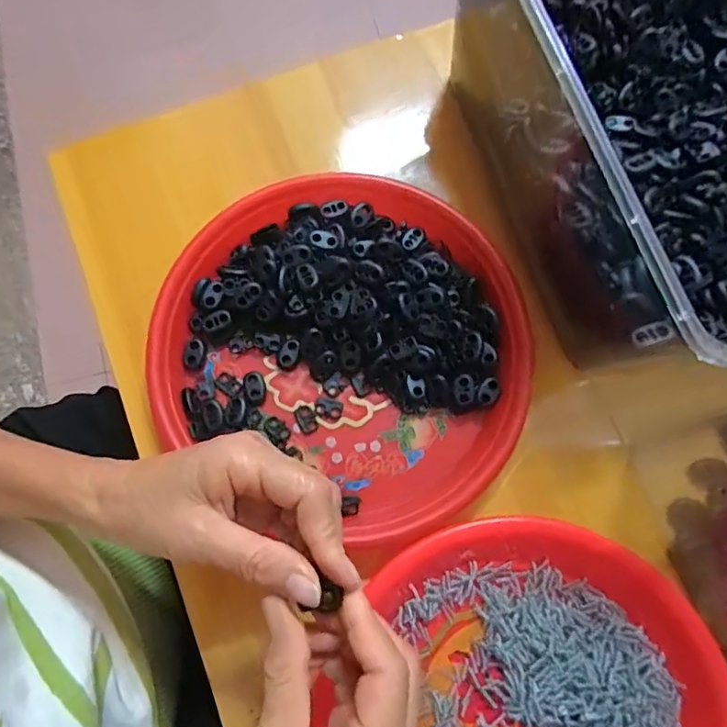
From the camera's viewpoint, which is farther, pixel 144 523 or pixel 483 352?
pixel 483 352

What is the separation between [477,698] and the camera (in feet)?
1.03

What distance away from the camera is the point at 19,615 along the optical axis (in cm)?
28.0

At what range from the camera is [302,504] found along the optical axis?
22.7 centimetres

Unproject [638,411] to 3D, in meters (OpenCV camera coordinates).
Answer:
(0.174, 0.031, 0.350)

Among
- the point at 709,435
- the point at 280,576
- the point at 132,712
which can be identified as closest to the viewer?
the point at 280,576

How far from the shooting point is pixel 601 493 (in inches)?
13.59

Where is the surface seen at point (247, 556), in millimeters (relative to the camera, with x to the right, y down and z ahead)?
(-51, 84, 226)

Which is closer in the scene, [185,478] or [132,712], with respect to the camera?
[185,478]

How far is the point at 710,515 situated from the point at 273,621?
10.94 inches

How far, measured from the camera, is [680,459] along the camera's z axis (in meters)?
0.35

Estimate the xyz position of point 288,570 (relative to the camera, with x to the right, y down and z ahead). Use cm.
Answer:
(-3.3, 8.9, 22.5)

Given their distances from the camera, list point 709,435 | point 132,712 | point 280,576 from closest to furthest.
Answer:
1. point 280,576
2. point 132,712
3. point 709,435

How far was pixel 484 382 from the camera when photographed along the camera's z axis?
0.34 m

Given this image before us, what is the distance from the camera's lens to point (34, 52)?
150.0cm

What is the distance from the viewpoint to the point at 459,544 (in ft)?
1.05

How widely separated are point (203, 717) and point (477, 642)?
0.20 meters

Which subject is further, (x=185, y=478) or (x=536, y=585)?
(x=536, y=585)

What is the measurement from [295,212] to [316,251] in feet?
0.12

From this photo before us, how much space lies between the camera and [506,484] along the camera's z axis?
0.35 meters

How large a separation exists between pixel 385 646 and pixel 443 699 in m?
0.12

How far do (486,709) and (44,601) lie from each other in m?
0.26

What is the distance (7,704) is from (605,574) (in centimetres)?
33.0
